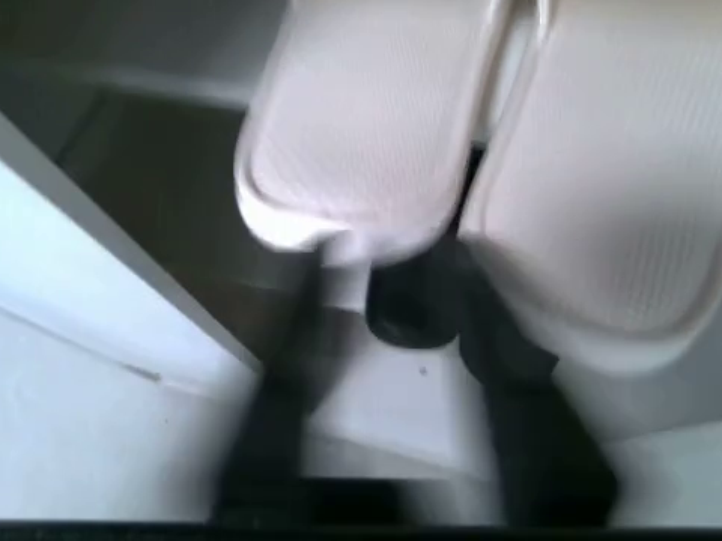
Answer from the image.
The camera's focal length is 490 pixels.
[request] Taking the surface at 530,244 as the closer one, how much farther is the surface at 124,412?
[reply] 646 millimeters
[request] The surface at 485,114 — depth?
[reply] 158 millimeters
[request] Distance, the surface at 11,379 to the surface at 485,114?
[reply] 949 millimeters
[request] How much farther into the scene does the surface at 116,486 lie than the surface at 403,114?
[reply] 595 millimeters
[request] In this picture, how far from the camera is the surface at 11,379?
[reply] 824 millimeters
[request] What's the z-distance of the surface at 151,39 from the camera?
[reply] 193 millimeters
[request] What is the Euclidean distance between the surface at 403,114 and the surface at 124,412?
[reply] 796 millimeters
